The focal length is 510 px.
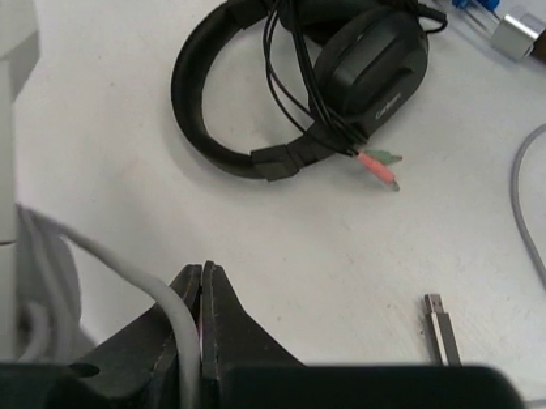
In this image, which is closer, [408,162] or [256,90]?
[408,162]

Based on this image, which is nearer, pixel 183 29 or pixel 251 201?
pixel 251 201

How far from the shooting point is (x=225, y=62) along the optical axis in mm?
426

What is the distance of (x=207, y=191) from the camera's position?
0.39 metres

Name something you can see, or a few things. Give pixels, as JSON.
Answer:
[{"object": "thin grey cable", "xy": [144, 278]}]

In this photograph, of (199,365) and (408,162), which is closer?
(199,365)

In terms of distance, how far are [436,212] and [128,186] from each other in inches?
9.15

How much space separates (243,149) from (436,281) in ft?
0.55

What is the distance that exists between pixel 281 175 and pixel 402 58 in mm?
107

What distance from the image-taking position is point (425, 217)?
35.5cm

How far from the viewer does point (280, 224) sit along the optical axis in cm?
37.2

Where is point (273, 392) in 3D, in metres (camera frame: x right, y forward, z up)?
(0.000, 0.034, -0.012)

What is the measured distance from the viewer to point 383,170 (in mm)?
345

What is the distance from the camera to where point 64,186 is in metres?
0.42

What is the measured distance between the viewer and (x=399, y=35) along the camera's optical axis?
32.5cm

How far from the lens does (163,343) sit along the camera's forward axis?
3.40 inches

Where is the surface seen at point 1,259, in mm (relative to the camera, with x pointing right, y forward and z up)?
(-55, 98, -11)

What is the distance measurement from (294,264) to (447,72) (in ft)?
0.59
